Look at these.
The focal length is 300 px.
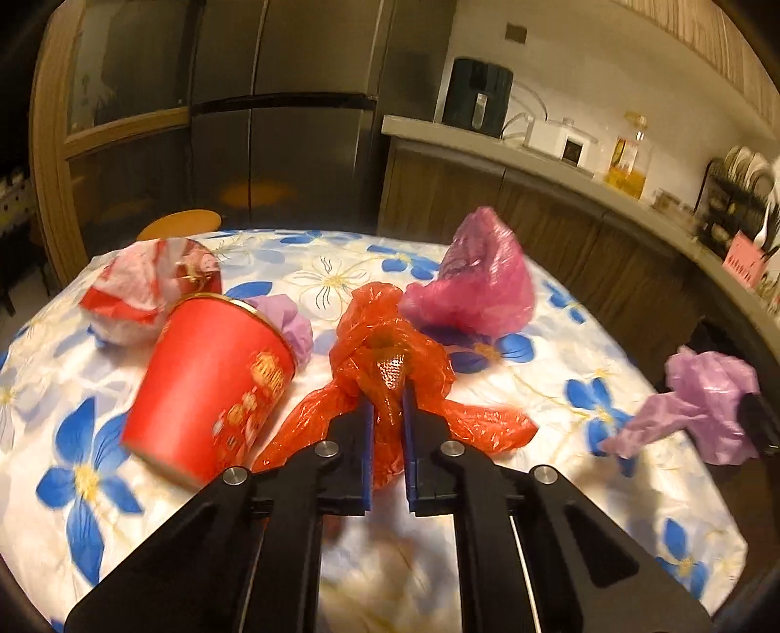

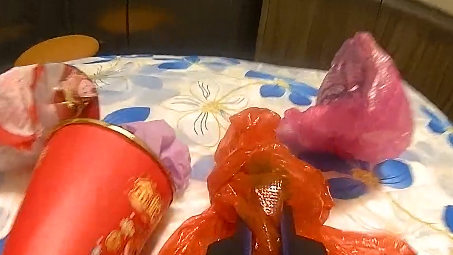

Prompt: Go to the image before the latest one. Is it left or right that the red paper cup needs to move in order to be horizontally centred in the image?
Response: right

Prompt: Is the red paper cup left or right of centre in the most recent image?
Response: left

